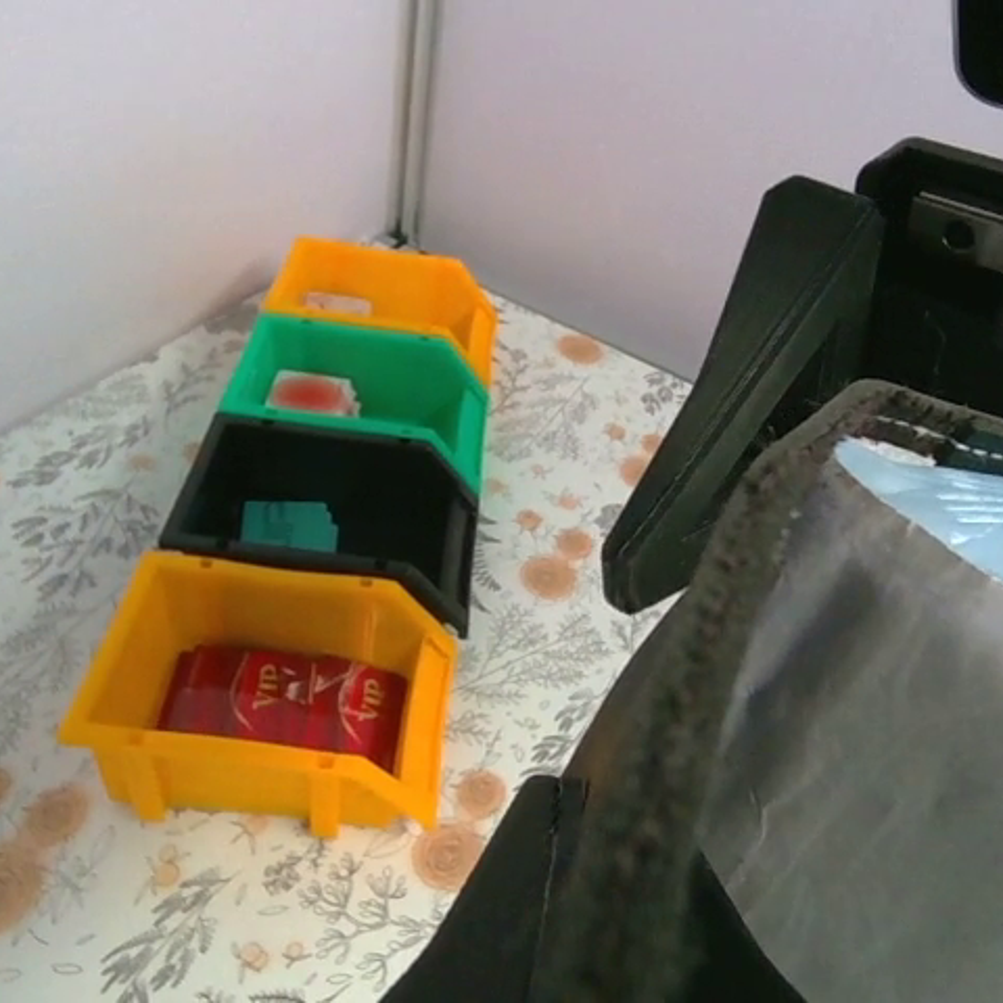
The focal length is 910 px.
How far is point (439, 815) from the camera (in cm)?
50.2
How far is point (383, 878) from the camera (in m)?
0.472
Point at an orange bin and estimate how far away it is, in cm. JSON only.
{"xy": [195, 600], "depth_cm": 50.9}
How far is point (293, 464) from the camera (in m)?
0.610
